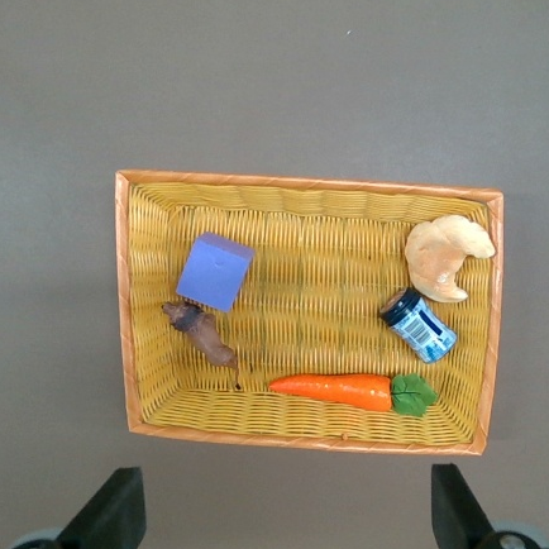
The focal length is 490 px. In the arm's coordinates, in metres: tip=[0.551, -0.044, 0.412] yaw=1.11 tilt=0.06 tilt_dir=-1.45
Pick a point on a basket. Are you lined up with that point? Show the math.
Basket: pixel (328, 238)
Where the gripper would land: (326, 293)
Gap right in the image ≈ 0.003 m
Gap up in the image ≈ 0.064 m
Image right, in the arm's axes = (cos(yaw), sin(yaw)) = (cos(1.11), sin(1.11)) = (0.445, 0.896)
Image up, in the arm's axes = (-sin(yaw), cos(yaw)) = (-0.896, 0.445)
Move = gap right × image right + gap up × image up = 0.003 × (0.445, 0.896) + 0.064 × (-0.896, 0.445) = (-0.056, 0.031) m
New position = tip + move = (0.551, -0.044) + (-0.056, 0.031) = (0.495, -0.013) m
Distance to move = √((-0.056)² + 0.031²) = 0.064 m
Lined up (within 0.02 m)? 0.064 ≥ 0.02, so no
